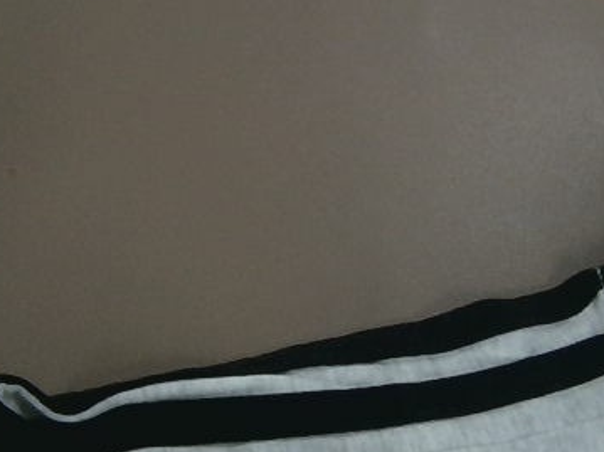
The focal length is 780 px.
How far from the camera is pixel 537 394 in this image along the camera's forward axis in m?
0.215

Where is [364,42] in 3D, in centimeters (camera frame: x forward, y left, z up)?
(27.4, -2.1, 6.2)

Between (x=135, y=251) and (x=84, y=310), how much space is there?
0.022 m

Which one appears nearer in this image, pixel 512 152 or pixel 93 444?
pixel 93 444

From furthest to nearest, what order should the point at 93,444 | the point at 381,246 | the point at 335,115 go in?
1. the point at 335,115
2. the point at 381,246
3. the point at 93,444

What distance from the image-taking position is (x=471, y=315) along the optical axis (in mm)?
226

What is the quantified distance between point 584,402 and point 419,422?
0.163 ft

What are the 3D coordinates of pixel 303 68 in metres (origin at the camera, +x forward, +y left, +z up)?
(0.265, -0.001, 0.052)

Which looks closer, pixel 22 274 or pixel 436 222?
pixel 22 274

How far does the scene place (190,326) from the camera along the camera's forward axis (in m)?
0.217

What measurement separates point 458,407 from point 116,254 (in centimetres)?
10.5

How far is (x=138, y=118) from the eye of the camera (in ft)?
0.810

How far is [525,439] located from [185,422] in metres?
0.092

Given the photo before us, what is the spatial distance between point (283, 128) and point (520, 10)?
0.346 feet

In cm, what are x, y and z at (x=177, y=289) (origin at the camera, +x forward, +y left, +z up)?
(22.1, 3.5, -1.8)

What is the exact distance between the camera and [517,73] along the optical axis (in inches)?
10.91

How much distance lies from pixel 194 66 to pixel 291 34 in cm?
3.6

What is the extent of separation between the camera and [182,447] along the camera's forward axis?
0.636 ft

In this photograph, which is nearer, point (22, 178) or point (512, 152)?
point (22, 178)

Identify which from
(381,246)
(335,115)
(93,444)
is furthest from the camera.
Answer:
(335,115)

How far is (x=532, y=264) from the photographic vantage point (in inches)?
9.52

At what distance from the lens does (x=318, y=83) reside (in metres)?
0.263

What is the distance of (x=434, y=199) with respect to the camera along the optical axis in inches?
9.74
